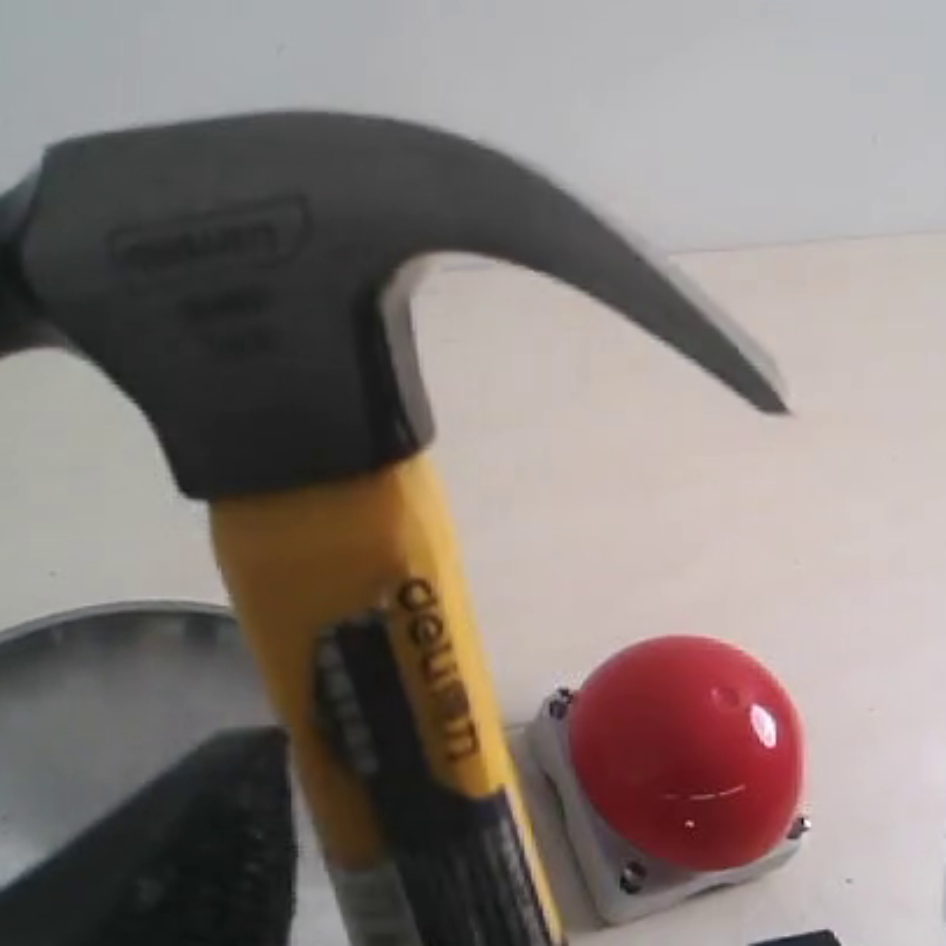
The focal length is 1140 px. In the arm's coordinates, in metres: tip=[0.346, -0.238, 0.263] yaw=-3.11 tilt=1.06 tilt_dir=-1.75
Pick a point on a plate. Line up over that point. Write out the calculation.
Plate: at (43, 709)
Spot straight below the gripper: (527, 930)
Gap right in the picture ≈ -0.101 m
Gap up in the picture ≈ 0.138 m
Picture right, in the arm's axes = (cos(yaw), sin(yaw)) = (cos(-3.11), sin(-3.11)) = (-1.000, -0.032)
Picture up, in the arm's axes = (-sin(yaw), cos(yaw)) = (0.032, -1.000)
Move = gap right × picture right + gap up × picture up = -0.101 × (-1.000, -0.032) + 0.138 × (0.032, -1.000) = (0.105, -0.135) m
Goal = tip + move = (0.346, -0.238) + (0.105, -0.135) = (0.451, -0.373) m
Length of the move = √(0.105² + (-0.135)²) = 0.171 m
Already lined up (within 0.02 m)? 0.171 ≥ 0.02, so no
